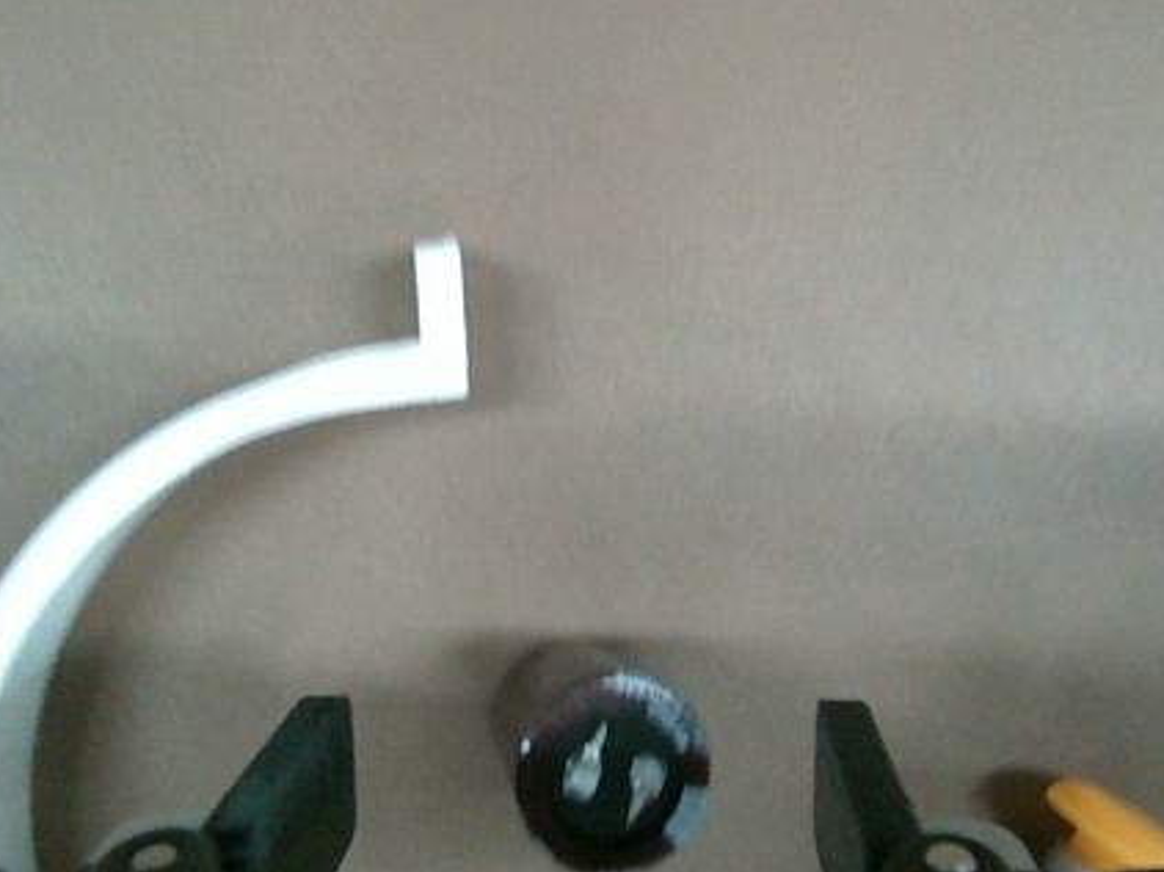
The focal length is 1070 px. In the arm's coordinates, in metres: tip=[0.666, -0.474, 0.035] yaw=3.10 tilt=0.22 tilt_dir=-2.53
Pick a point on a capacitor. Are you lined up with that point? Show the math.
Capacitor: pixel (613, 765)
Going straight down, the gripper lands at: (581, 783)
Gap right in the picture ≈ 0.004 m
Gap up in the picture ≈ 0.006 m
Picture right, in the arm's axes = (cos(yaw), sin(yaw)) = (cos(3.10), sin(3.10)) = (-0.999, 0.042)
Picture up, in the arm's axes = (-sin(yaw), cos(yaw)) = (-0.042, -0.999)
Move = gap right · picture right + gap up · picture up = 0.004 · (-0.999, 0.042) + 0.006 · (-0.042, -0.999) = (-0.004, -0.006) m
Goal = tip + move = (0.666, -0.474) + (-0.004, -0.006) = (0.662, -0.480) m
Distance to move = √((-0.004)² + (-0.006)²) = 0.007 m
Lined up (within 0.02 m)? 0.007 < 0.02, so yes
